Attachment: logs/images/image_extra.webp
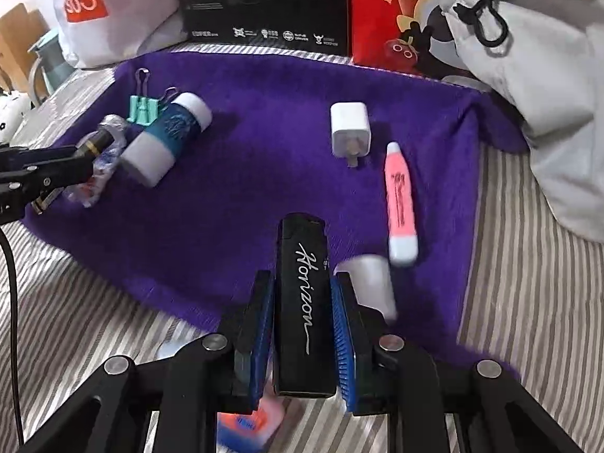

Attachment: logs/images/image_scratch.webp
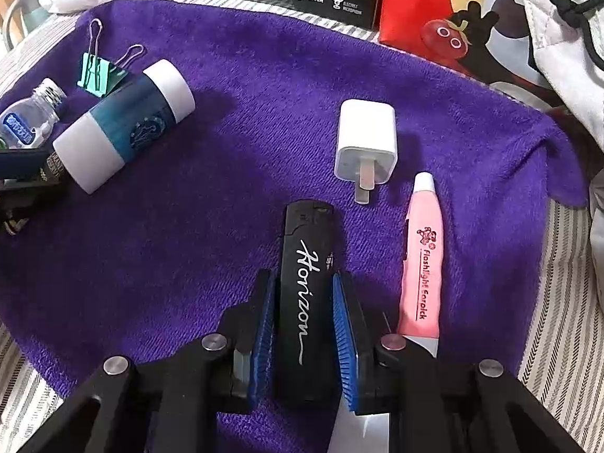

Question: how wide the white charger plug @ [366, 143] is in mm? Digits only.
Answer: 26

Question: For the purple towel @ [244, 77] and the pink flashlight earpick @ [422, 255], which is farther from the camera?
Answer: purple towel

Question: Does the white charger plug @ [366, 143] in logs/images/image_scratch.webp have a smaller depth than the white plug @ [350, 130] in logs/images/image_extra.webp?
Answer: yes

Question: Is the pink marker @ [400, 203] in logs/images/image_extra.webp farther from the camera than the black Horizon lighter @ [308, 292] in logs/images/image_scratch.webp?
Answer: yes

